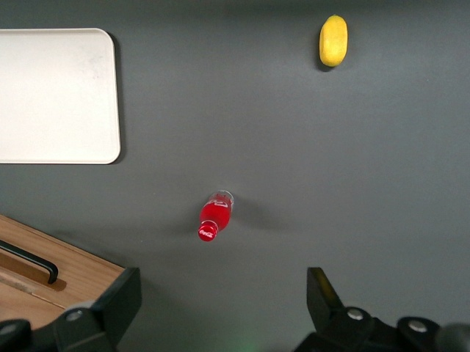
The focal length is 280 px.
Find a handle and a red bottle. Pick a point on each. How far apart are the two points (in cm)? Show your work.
Handle: at (10, 248), depth ≈ 52.6 cm
Red bottle: at (214, 218), depth ≈ 46.0 cm
Gap across the image ≈ 39.5 cm
Depth gap = 52.6 − 46.0 = 6.6 cm
Total distance = √(gap across the image² + depth gap²) = √(39.5² + 6.6²) = 40.0 cm
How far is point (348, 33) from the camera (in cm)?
54.0
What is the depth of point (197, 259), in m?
0.627
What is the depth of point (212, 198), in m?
0.553
